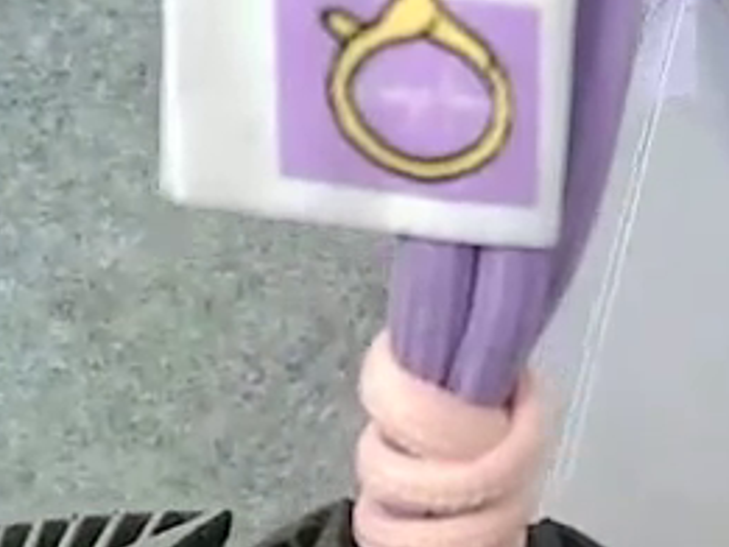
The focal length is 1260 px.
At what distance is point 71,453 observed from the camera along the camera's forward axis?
34.9 cm

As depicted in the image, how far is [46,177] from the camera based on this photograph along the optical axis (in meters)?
0.386

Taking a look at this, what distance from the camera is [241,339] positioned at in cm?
35.1

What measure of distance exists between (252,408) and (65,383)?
2.13 inches

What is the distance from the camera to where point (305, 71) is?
0.085 metres

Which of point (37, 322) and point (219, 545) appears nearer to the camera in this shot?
point (219, 545)

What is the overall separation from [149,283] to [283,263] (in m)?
0.038

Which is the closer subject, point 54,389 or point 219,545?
point 219,545

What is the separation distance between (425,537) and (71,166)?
301mm

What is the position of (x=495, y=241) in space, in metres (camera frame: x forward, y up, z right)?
(0.089, 0.002, 0.009)

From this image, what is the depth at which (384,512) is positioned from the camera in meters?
0.107

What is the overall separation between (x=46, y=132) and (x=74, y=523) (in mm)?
256

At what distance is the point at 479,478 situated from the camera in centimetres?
9.9

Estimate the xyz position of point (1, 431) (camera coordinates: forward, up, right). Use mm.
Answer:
(356, -43, -97)

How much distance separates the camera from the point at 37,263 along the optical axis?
14.77 inches

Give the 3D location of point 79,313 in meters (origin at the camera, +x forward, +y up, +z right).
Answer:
(0.366, -0.012, -0.079)

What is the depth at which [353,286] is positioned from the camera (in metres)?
0.349

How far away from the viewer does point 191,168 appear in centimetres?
8.5

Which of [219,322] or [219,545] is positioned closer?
[219,545]
